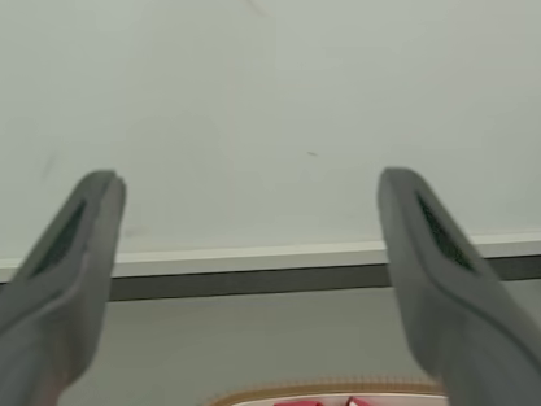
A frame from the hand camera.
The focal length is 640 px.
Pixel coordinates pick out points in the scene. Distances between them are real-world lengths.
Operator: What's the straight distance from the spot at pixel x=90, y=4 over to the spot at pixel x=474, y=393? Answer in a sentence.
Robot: Taking depth into account, the spot at pixel x=90, y=4 and the spot at pixel x=474, y=393 are 0.56 meters apart.
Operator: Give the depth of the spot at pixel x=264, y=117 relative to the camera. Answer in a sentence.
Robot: As far as I can tell, the spot at pixel x=264, y=117 is 0.66 meters from the camera.
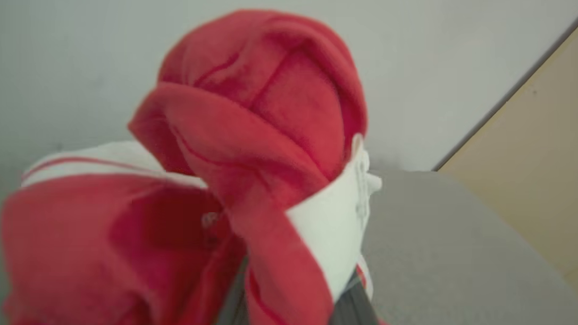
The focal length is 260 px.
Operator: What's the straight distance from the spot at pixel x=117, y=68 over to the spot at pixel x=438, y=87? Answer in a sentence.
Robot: Taking depth into account, the spot at pixel x=117, y=68 and the spot at pixel x=438, y=87 are 0.59 meters apart.
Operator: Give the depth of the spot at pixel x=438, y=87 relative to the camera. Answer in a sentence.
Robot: As far as I can tell, the spot at pixel x=438, y=87 is 0.56 meters from the camera.
